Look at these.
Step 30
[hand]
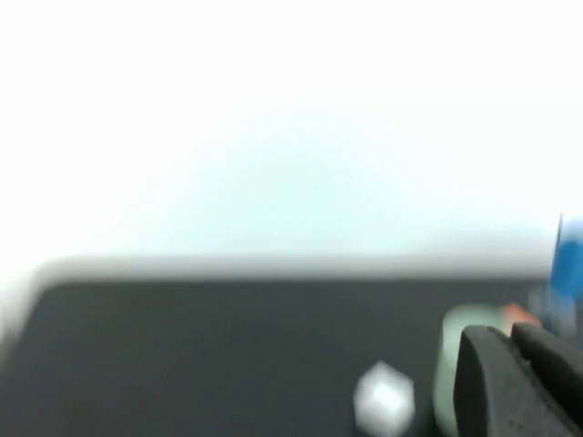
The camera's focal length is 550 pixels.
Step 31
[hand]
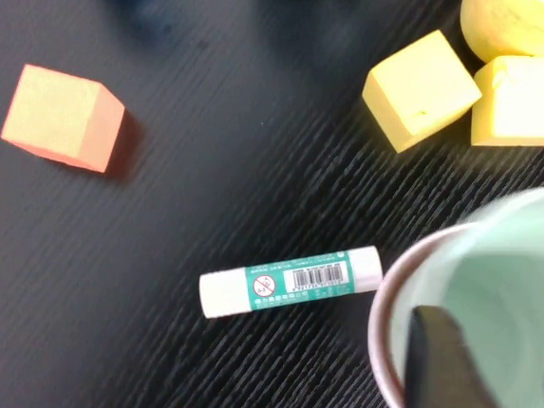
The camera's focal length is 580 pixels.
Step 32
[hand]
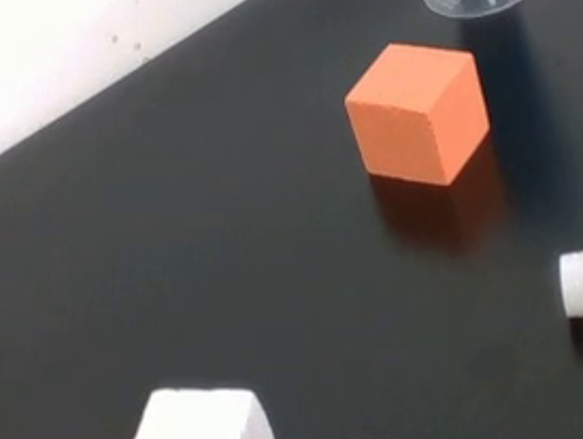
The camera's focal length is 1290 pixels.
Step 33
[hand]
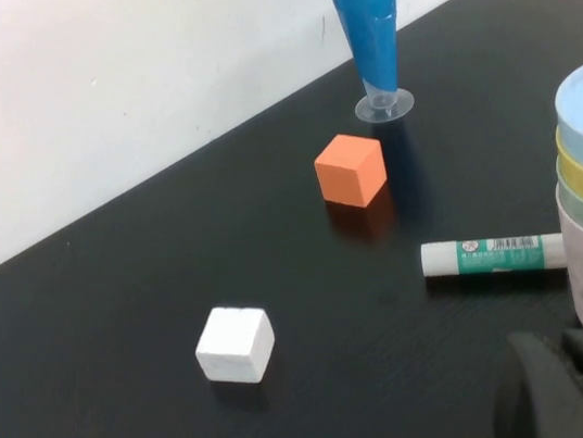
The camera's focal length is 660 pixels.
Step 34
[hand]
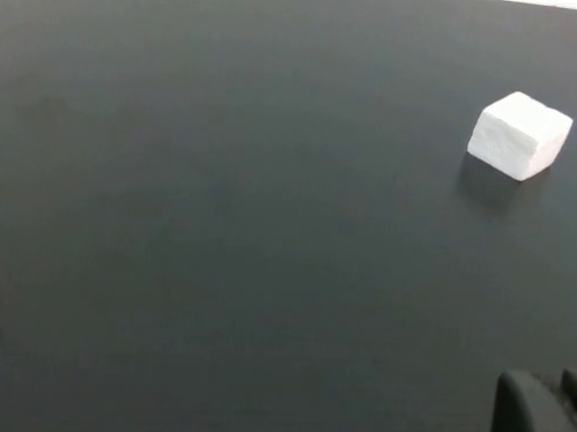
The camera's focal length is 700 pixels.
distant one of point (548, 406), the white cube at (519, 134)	the white cube at (519, 134)
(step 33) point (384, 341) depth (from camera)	392 millimetres
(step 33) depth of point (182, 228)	540 millimetres
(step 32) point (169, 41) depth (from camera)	646 millimetres
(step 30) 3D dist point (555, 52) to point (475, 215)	206 millimetres
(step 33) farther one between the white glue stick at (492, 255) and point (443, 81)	point (443, 81)
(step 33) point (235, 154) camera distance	612 millimetres
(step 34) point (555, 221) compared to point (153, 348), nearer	point (153, 348)
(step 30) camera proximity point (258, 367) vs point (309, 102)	point (258, 367)
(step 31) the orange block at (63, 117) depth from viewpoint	272 millimetres
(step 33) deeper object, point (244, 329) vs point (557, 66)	point (557, 66)
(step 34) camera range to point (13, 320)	245 millimetres
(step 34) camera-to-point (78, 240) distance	283 millimetres
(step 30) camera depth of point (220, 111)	574 millimetres
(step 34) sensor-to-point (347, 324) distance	268 millimetres
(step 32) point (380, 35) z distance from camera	598 millimetres
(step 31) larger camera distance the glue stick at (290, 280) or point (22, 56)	point (22, 56)
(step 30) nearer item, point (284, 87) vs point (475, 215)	point (284, 87)
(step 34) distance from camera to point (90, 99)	373 millimetres
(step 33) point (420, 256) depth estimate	439 millimetres
